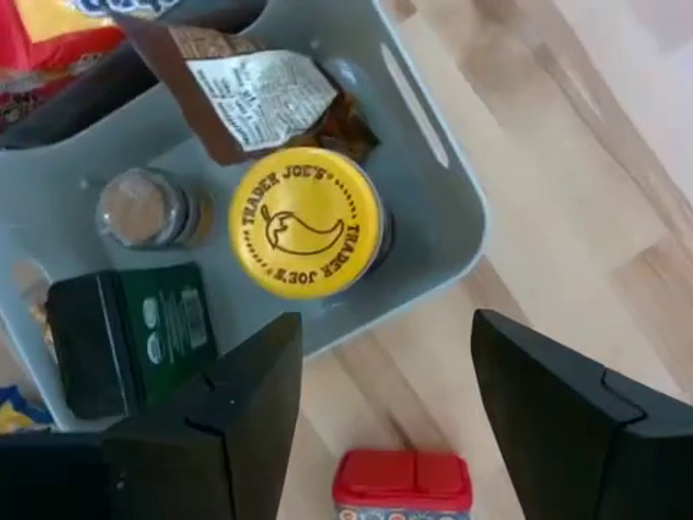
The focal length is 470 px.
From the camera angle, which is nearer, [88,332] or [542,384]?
[542,384]

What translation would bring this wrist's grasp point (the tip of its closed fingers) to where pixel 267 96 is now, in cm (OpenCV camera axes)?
(-4.3, -8.3, 7.7)

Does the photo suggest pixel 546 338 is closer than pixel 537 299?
Yes

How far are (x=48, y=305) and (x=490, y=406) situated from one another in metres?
0.172

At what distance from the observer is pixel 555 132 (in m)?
0.243

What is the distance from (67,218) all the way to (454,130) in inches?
8.18

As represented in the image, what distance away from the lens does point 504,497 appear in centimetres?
25.1

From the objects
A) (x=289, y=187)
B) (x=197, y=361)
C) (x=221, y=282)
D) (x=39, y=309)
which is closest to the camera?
(x=289, y=187)

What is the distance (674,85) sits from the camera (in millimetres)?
235

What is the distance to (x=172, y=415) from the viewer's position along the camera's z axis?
0.063 meters

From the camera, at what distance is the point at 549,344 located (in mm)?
85

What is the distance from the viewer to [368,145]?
24.2 centimetres

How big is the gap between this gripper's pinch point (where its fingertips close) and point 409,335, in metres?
0.149

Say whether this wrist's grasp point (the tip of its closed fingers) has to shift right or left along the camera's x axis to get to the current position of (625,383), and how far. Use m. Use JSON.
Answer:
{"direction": "right", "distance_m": 0.030}

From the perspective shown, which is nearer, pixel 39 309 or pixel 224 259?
pixel 39 309

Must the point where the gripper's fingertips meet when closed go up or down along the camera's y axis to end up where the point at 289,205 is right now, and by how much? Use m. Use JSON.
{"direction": "up", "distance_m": 0.034}

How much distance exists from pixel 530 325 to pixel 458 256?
8.7 cm

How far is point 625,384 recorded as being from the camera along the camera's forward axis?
6.9cm

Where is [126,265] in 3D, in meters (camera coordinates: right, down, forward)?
(-0.125, 0.003, 0.268)

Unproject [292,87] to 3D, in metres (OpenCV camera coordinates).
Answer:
(-0.023, -0.073, 0.197)

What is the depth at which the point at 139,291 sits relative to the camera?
7.80 inches

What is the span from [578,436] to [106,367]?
17.3 centimetres

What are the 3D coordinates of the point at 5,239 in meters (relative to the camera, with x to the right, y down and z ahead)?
(-0.150, -0.009, 0.206)

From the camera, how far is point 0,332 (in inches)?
11.13

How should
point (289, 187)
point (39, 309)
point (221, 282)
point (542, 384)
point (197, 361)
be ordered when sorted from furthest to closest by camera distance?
point (221, 282)
point (197, 361)
point (39, 309)
point (289, 187)
point (542, 384)

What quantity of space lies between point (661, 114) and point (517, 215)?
0.089 metres

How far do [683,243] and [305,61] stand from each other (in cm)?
21.0
